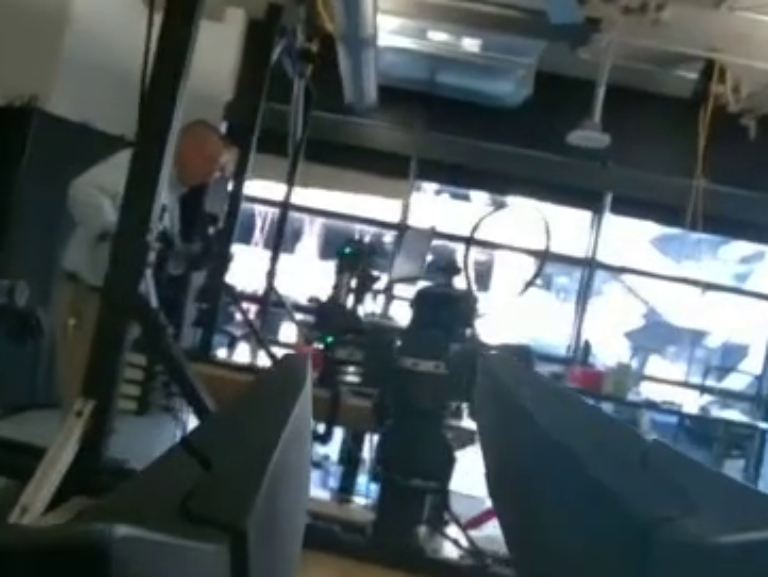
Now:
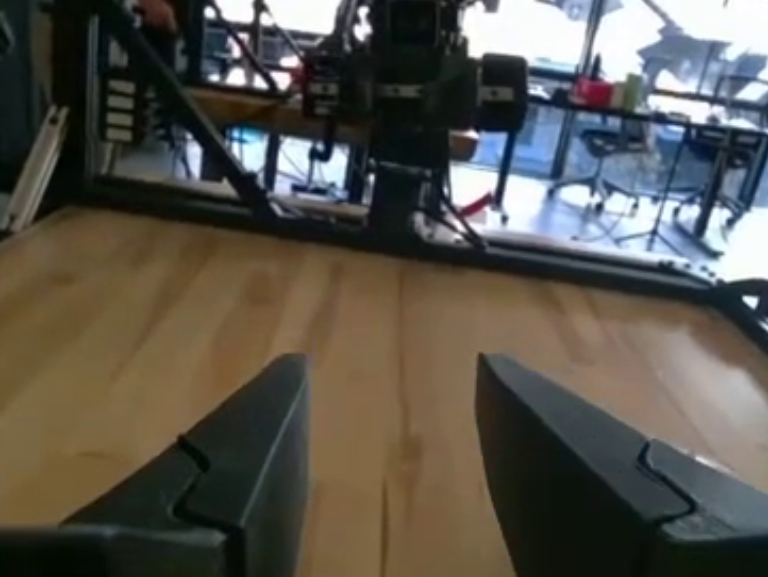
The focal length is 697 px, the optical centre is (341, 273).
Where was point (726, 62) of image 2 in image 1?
[709, 349]
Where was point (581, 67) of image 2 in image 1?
[572, 350]
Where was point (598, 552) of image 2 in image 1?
on the gripper
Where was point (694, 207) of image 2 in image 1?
hidden
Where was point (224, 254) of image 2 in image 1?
hidden
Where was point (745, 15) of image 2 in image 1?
[721, 305]
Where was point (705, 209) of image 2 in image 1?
hidden
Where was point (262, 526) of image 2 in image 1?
on the gripper
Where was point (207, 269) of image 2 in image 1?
out of view
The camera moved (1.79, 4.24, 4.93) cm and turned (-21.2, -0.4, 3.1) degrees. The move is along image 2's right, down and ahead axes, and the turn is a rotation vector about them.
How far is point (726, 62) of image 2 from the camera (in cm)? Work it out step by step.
Same point in image 1: (709, 349)
Lens distortion: small
With the camera's turn undone = (709, 349) rotated by (21.2, 0.4, -3.1) degrees = (725, 65)
Parallax in y = 65 - 62 = 3 px, too small to triangulate
Estimated depth ~ 414.9 cm
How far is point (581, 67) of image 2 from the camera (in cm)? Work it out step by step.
Same point in image 1: (572, 350)
Lens distortion: small
With the camera's turn undone = (572, 350) rotated by (21.2, 0.4, -3.1) degrees = (582, 74)
Parallax in y = 74 - 67 = 7 px, too small to triangulate
Estimated depth ~ 426.7 cm
